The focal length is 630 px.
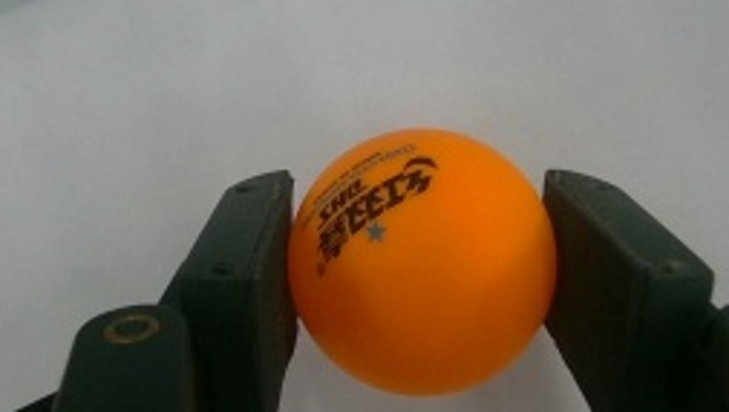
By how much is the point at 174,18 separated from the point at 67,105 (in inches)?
1.26

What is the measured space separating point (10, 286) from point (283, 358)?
82mm

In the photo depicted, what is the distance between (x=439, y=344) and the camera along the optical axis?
0.086 metres

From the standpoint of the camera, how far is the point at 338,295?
0.291 feet

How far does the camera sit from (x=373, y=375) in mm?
92

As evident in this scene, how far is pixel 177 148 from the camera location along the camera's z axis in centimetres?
14.3

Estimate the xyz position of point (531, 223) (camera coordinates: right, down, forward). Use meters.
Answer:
(0.025, 0.003, 0.092)

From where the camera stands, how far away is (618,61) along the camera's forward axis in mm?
137

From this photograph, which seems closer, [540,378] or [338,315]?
[338,315]

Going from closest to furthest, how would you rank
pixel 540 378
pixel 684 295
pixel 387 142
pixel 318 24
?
pixel 684 295
pixel 387 142
pixel 540 378
pixel 318 24

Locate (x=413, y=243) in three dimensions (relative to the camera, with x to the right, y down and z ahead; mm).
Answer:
(7, 5, 86)

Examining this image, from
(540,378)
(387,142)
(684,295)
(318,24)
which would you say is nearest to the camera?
(684,295)

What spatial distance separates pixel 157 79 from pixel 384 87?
53 mm

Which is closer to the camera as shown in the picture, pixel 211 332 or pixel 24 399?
pixel 211 332

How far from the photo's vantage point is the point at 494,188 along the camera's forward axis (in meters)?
0.091

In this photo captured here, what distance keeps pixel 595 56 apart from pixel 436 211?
0.240 ft

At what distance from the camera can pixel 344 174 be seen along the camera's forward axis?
0.313ft

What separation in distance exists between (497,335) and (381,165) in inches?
1.17

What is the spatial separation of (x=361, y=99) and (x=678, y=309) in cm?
8.5

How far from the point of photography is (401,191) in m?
0.089

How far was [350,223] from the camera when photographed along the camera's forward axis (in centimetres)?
9.0

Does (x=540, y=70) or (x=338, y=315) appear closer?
(x=338, y=315)

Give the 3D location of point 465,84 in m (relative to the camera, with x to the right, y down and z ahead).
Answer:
(0.022, -0.027, 0.139)
